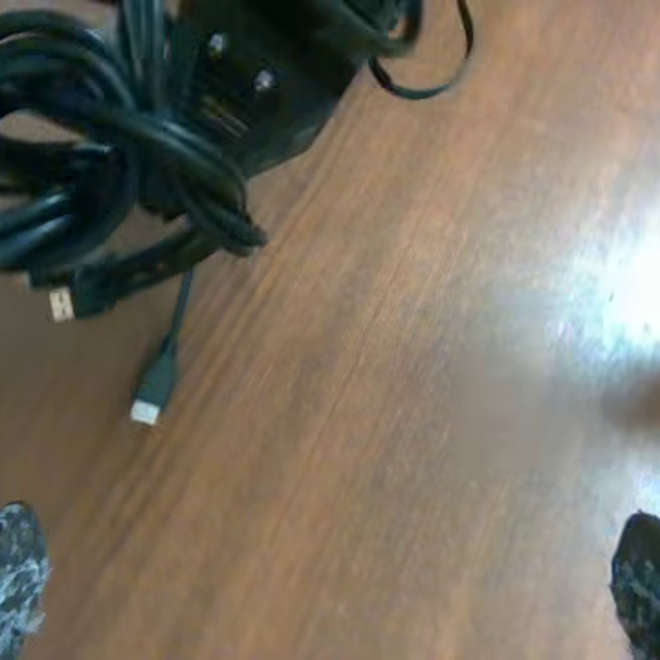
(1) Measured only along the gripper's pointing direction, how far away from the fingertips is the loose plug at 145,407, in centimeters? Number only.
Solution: 21.6
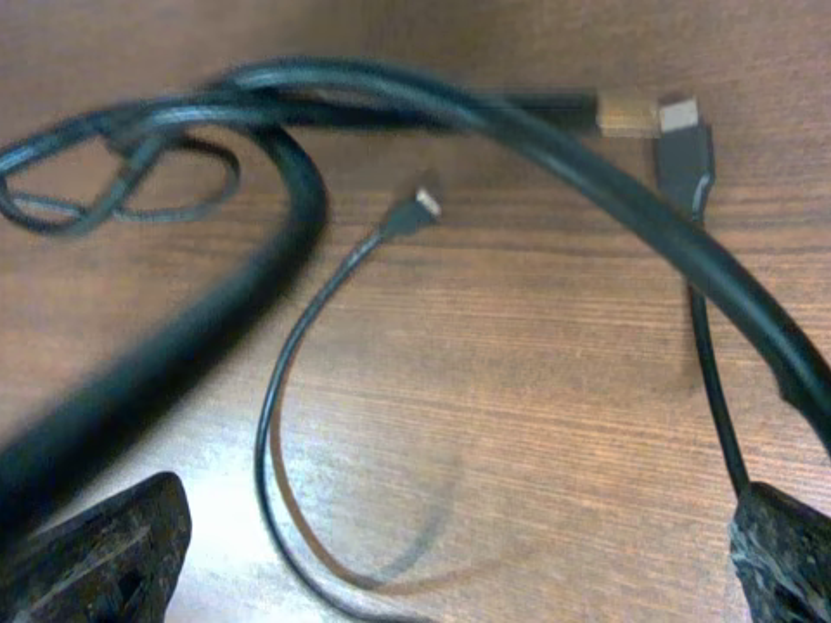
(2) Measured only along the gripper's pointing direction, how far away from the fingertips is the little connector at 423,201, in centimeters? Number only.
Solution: 20.0
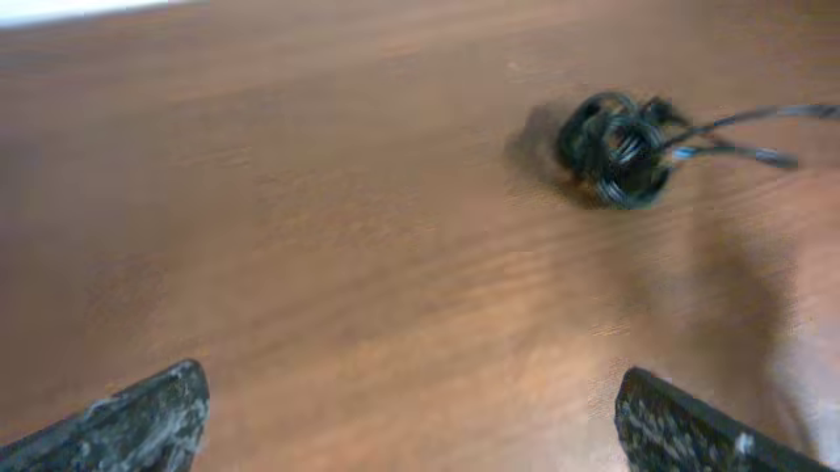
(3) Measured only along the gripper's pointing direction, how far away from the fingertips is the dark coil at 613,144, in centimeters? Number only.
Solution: 29.0
